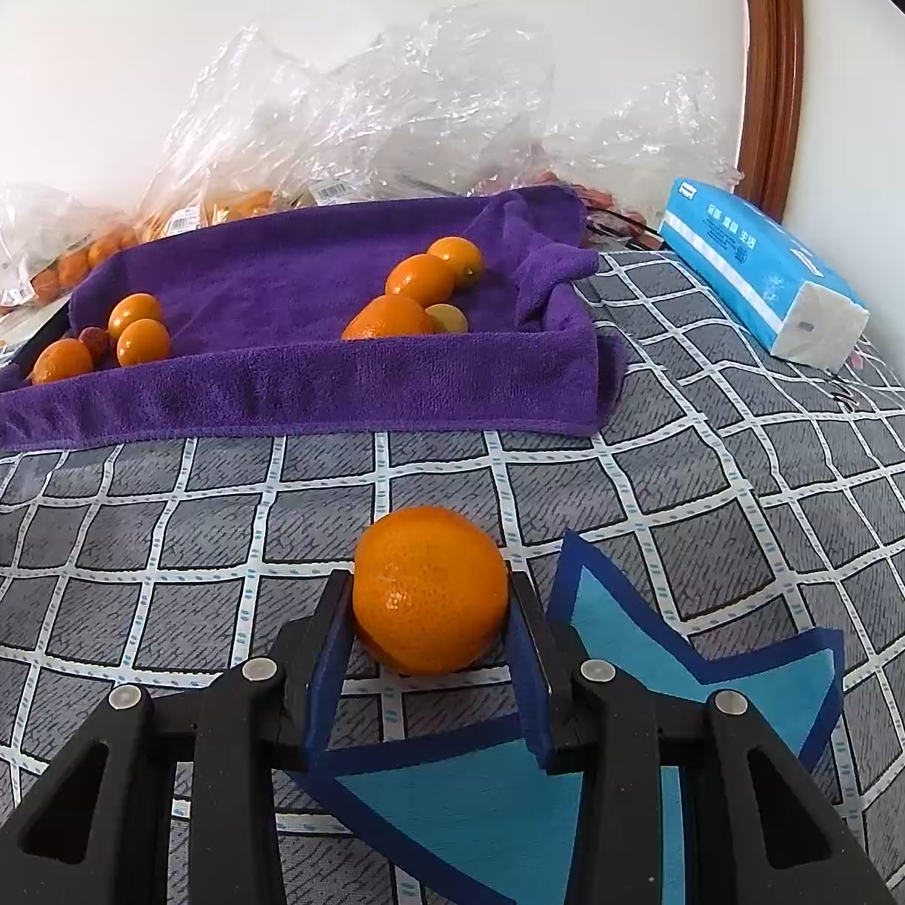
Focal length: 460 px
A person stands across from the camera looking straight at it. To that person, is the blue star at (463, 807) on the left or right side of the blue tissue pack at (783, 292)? right
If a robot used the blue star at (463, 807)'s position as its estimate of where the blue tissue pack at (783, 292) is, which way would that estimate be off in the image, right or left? left
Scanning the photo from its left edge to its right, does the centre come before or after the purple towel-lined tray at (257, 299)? after
